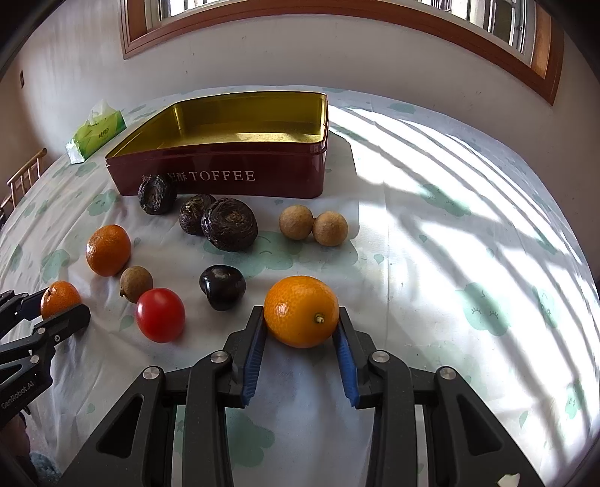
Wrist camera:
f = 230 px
### Give a pixel on the tomato, and its distance along the optical axis in millimeters. If it isn't there, say not visible.
160,315, 102 millimetres

### What's the depth to the tablecloth at pixel 431,262? Reply in plain English. If it isn't there, say not visible.
The depth of the tablecloth at pixel 431,262 is 152 millimetres.

### which of pixel 315,199 and pixel 380,251 does the camera see from farther away
Reply in plain English.
Of the two, pixel 315,199 and pixel 380,251, the farther is pixel 315,199.

### Find a dark plum. Give the pixel, then the depth in millimeters. If it isn't there, say not visible.
222,287, 119 millimetres

